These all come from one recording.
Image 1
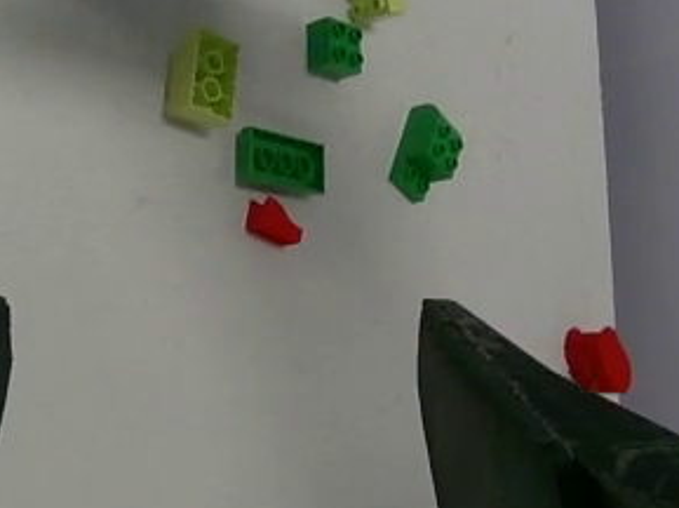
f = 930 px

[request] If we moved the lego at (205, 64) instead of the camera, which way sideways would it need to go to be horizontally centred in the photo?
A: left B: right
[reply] B
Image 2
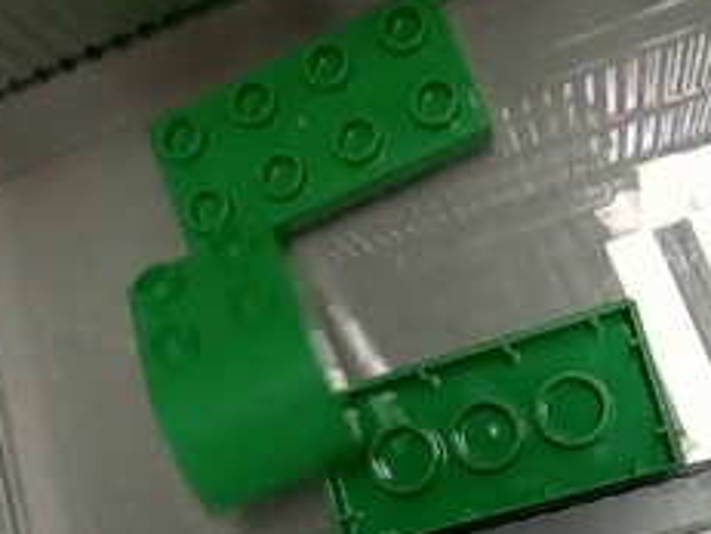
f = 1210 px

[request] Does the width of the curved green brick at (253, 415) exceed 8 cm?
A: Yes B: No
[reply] B
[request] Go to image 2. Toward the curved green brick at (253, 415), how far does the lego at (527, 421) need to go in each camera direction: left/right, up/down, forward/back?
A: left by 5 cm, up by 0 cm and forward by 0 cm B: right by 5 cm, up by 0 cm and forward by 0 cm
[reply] A
